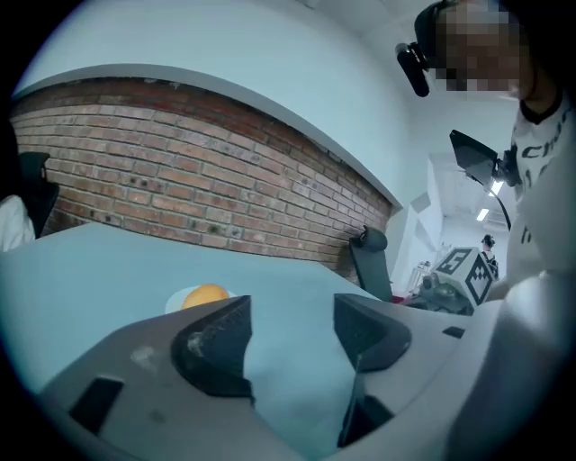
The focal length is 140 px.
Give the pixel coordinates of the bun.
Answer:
(208, 294)

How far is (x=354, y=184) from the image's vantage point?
3.045ft

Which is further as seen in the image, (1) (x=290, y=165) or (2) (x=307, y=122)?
(1) (x=290, y=165)

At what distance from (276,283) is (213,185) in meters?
0.478

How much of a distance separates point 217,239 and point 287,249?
0.373 metres

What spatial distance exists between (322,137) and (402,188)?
42.72 inches

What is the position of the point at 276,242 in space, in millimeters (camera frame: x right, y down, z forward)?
(-76, 62, 718)

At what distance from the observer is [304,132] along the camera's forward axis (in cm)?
60.7

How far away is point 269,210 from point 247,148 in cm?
31.6

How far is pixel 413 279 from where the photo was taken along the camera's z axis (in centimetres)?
243.8

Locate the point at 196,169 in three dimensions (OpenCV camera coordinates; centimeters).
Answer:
(-39.5, -25.8, 47.2)

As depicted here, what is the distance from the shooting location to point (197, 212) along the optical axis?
1.673 feet

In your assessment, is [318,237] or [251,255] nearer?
[251,255]

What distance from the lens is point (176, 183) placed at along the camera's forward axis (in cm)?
44.3

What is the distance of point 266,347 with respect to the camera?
0.181 metres

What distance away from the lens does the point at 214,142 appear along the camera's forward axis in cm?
48.0

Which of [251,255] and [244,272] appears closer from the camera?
[244,272]

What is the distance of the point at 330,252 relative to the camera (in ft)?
3.065
